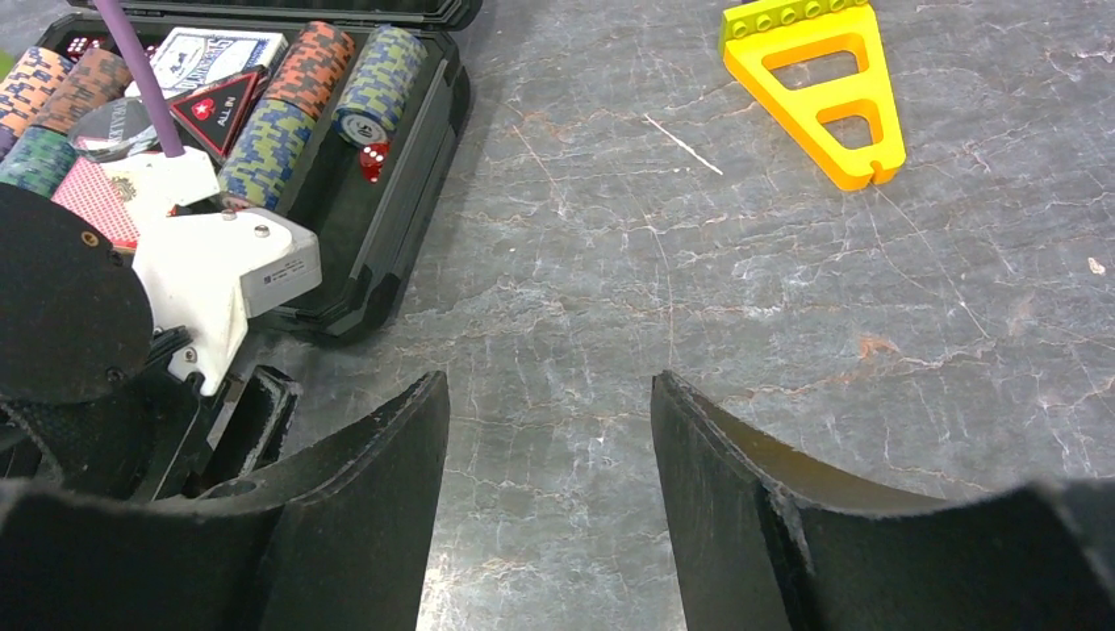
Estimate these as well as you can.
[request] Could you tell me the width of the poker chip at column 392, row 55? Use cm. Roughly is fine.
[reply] 3 cm
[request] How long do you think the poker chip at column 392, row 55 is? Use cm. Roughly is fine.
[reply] 8 cm
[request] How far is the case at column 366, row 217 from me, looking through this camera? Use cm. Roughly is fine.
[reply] 31 cm
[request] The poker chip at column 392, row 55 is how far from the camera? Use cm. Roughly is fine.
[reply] 34 cm
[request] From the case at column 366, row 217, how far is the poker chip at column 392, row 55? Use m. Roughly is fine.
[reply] 0.11 m
